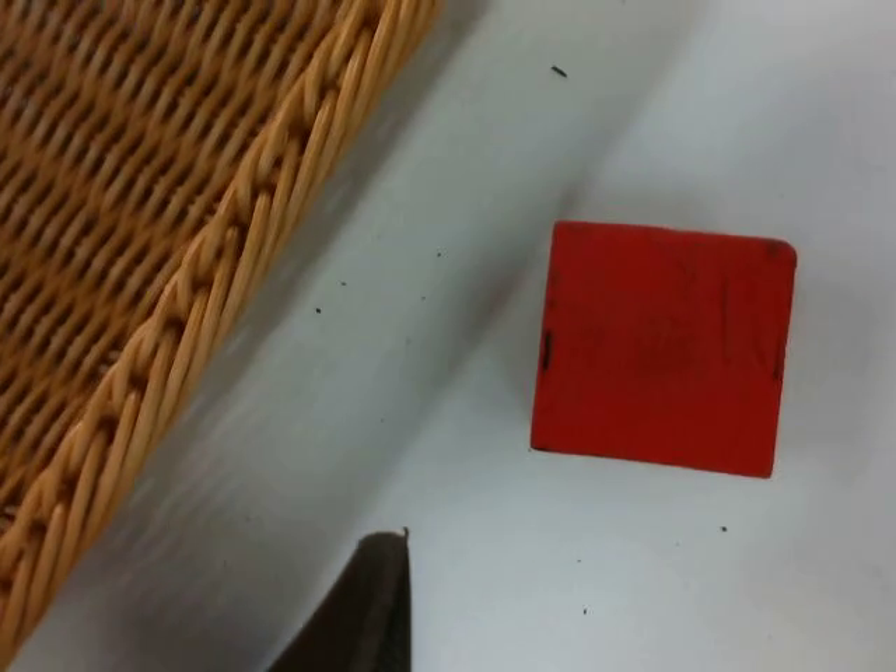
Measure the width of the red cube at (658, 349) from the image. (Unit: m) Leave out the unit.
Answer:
0.048
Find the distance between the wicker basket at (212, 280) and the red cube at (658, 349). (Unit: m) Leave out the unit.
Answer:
0.091
